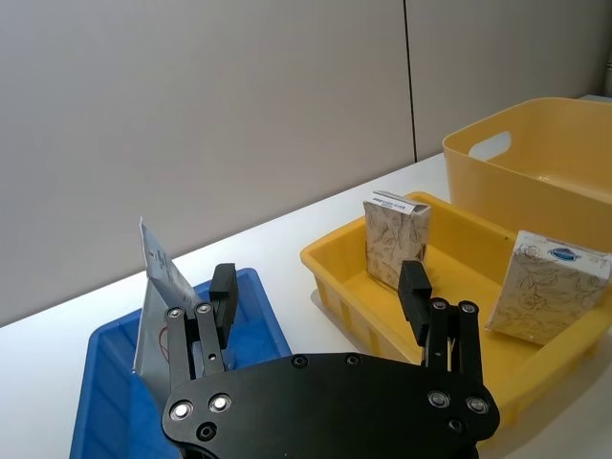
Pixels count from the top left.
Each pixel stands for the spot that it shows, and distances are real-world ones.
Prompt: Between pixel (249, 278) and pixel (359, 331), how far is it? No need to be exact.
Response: about 5 inches

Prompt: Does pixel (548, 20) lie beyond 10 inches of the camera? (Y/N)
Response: Y

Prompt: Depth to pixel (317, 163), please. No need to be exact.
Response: about 25 inches

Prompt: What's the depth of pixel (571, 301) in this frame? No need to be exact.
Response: about 12 inches

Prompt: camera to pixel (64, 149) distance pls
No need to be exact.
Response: about 17 inches

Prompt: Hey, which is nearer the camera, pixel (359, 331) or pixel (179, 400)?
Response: pixel (179, 400)

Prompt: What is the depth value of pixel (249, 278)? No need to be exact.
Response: about 17 inches

